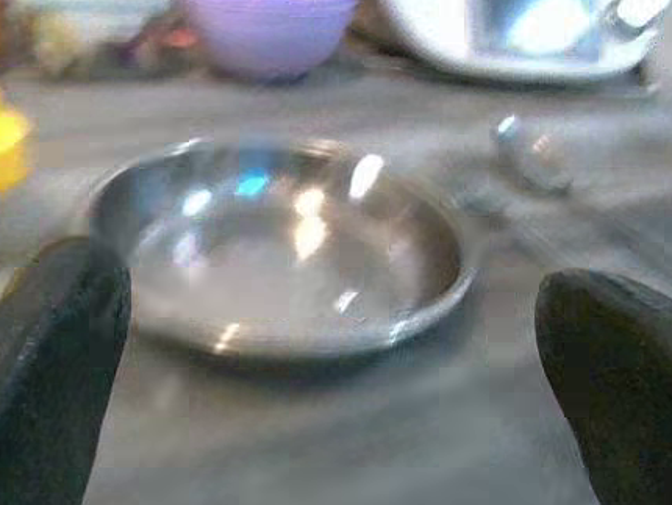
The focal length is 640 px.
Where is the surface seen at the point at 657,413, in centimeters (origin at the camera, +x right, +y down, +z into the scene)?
(3.7, 1.9, 7.7)

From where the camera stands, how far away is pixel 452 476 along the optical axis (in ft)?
0.69

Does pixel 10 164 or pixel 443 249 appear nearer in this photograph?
pixel 10 164

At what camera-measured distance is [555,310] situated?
10.1 centimetres

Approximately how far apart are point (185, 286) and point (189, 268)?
13 millimetres

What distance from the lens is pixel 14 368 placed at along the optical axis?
64mm

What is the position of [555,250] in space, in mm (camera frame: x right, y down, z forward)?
(114, -1, 341)

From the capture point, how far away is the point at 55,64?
460 mm

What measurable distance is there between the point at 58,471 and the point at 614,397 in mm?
70

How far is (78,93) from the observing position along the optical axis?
1.455 ft

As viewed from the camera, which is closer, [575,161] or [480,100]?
[575,161]

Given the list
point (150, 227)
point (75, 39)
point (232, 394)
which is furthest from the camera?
point (75, 39)

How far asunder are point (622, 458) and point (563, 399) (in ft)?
0.05

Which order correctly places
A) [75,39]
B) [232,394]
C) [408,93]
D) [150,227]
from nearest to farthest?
1. [232,394]
2. [150,227]
3. [75,39]
4. [408,93]

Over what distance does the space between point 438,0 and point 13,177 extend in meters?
0.42

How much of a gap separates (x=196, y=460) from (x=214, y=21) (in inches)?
14.44

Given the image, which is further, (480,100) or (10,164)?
(480,100)

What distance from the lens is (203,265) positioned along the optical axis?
0.28 m

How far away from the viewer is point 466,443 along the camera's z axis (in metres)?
0.22

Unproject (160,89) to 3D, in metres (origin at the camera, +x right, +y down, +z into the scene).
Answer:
(-0.132, -0.122, 0.468)

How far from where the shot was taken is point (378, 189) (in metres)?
0.33

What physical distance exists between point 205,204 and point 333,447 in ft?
0.46

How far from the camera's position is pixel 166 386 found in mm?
224
